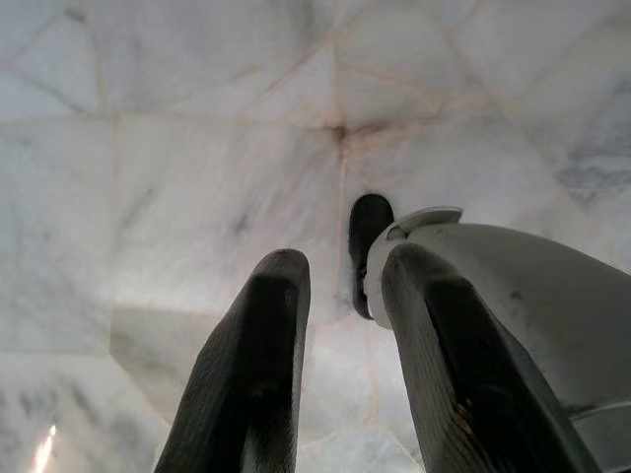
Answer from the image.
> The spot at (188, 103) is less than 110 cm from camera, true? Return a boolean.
true
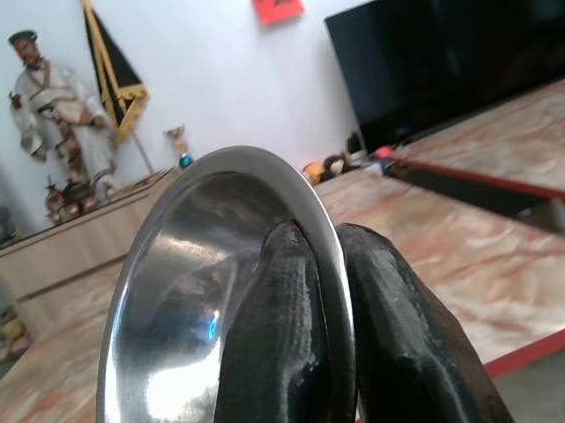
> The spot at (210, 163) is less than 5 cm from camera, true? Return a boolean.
false
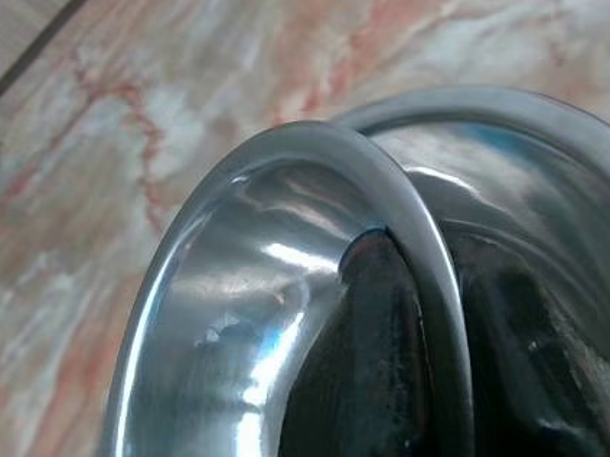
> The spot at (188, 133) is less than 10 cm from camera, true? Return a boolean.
false
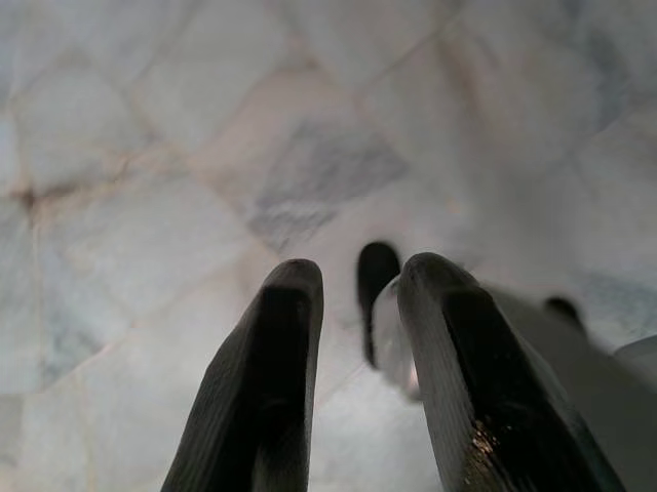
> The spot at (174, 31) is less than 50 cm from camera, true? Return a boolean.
false
